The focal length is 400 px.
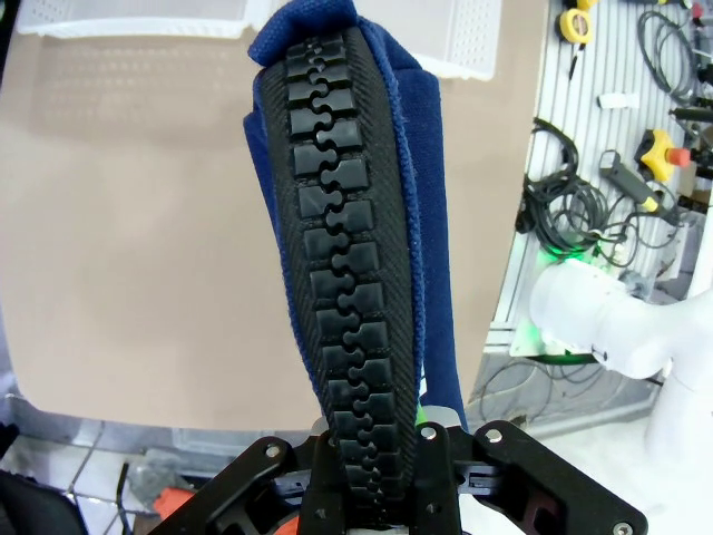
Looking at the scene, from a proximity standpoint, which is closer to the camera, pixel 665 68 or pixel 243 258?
pixel 243 258

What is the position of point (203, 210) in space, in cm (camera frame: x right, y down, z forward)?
(-15.0, -6.2, 36.5)

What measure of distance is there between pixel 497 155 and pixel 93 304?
472 mm

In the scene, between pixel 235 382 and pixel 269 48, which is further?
pixel 235 382

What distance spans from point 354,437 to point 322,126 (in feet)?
0.205

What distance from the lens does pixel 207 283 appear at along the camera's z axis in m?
0.388

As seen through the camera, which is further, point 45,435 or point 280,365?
point 45,435

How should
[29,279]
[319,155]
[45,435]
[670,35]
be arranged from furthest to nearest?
[45,435] → [670,35] → [29,279] → [319,155]

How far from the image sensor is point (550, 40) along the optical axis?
54.1 cm

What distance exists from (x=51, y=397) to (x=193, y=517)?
44.4 cm

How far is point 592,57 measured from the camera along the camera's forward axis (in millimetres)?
565

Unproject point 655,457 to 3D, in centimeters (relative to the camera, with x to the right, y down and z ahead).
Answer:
(39.9, 24.7, 39.9)

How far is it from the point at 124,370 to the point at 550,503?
43.8cm

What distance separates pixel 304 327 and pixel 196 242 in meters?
0.333

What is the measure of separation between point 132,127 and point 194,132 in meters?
0.063

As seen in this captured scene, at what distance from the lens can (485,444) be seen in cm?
10.2

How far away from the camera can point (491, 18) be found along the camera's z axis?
30.9 cm

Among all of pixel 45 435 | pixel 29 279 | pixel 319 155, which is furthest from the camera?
pixel 45 435

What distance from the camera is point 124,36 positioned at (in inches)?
11.36

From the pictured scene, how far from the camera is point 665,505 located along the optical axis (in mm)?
1285

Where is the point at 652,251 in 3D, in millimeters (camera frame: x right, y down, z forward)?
(649, -51, 731)

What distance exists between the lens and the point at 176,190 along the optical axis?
1.155 ft

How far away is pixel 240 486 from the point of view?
0.093m
